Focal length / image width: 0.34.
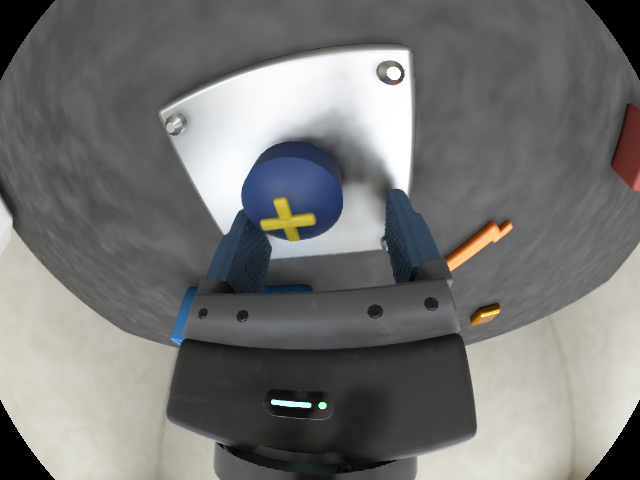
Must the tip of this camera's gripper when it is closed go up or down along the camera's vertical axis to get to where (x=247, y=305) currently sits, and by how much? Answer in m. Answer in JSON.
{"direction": "down", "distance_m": 0.034}

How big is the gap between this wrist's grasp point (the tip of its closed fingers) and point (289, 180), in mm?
47

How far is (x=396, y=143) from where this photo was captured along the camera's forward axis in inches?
3.89

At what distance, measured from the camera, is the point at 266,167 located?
88 mm

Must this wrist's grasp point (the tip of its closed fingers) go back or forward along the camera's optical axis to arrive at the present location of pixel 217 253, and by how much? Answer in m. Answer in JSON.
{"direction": "back", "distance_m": 0.032}

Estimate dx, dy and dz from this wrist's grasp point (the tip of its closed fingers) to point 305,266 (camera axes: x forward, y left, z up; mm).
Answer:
(66, 15, -35)

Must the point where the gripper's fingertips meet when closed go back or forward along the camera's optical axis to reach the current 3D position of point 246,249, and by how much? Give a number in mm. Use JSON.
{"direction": "back", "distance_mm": 21}

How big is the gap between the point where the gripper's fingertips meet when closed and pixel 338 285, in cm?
10.8

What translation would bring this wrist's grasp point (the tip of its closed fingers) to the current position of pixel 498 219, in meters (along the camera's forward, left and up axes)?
(0.015, -0.158, 0.007)

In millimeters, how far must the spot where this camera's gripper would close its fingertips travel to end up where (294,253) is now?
45

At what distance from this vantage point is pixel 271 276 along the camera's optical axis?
0.694ft

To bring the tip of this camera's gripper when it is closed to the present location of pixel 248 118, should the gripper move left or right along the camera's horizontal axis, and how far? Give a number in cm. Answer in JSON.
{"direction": "left", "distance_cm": 3.7}

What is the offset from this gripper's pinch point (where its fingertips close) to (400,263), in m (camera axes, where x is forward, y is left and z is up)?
(-0.037, -0.036, -0.022)

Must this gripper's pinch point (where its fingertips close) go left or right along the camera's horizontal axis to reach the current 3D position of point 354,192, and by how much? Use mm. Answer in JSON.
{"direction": "right", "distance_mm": 19}

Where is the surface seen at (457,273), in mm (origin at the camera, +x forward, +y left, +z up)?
(205, -153, -37)

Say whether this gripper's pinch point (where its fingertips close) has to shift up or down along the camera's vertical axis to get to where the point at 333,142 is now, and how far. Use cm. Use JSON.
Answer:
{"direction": "up", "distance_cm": 3.8}

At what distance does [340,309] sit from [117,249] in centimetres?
30.1

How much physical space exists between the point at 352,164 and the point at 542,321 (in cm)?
398.6

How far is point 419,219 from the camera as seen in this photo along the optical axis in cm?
9.1

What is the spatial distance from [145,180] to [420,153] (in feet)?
0.651
